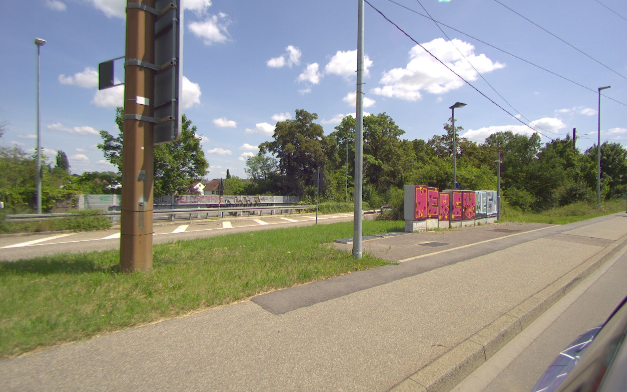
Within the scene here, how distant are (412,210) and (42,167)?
19890 millimetres

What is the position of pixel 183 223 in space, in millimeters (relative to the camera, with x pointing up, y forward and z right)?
(-1652, 20240, -8116)

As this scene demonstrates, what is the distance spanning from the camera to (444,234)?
32.3ft

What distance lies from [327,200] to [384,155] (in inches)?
640

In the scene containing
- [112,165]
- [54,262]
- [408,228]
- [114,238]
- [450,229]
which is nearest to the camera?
[54,262]

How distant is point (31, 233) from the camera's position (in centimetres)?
1433

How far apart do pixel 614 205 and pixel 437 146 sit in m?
15.3

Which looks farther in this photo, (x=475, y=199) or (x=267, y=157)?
(x=267, y=157)

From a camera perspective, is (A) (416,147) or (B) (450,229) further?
(A) (416,147)

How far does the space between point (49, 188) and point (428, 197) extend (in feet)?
58.4

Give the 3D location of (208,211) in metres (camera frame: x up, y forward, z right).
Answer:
(-1.04, 22.40, -7.25)

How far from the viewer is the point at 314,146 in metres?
30.8

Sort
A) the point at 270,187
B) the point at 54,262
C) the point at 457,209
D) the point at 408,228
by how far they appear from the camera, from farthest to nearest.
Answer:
the point at 270,187
the point at 457,209
the point at 408,228
the point at 54,262

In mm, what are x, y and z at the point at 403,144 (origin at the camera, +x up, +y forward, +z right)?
(7302, 47699, 13145)

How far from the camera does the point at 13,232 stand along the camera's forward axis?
46.0ft

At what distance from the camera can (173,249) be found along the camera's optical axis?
306 inches

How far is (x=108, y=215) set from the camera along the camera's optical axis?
17325mm

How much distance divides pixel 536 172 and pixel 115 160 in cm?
4493

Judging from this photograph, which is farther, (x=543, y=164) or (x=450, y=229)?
(x=543, y=164)

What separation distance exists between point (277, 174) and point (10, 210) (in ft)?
69.8

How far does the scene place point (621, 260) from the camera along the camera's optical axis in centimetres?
757

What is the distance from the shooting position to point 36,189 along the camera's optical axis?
15509 mm

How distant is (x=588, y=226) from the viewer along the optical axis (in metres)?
13.1
